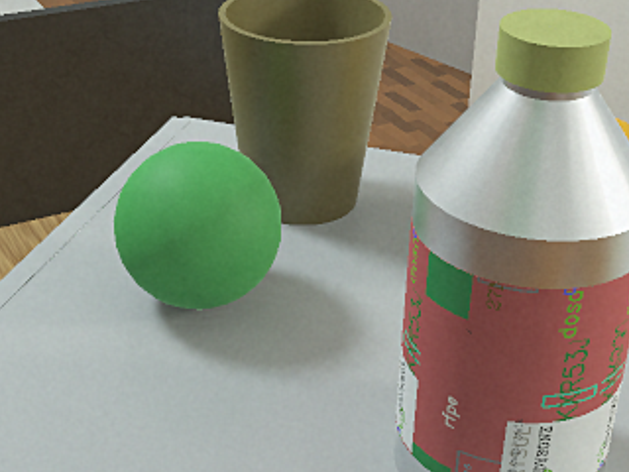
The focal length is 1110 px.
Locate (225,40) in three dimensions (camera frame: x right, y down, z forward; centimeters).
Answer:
(-3.9, -8.5, 47.6)

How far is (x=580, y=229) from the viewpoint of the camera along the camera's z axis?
0.296 m

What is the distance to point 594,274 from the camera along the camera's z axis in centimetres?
30.3

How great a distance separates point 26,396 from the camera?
15.77 inches

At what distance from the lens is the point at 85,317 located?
443 mm

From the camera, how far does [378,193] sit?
1.762 feet

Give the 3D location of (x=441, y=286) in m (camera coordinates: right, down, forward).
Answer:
(0.036, 0.014, 0.318)

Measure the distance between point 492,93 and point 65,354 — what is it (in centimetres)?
20.2

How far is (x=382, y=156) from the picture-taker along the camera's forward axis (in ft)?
1.875

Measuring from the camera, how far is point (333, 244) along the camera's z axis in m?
0.495

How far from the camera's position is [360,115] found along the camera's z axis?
1.594ft

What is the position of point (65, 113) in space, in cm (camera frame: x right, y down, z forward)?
(-29.0, -14.4, 128.5)

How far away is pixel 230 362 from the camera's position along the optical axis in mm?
420
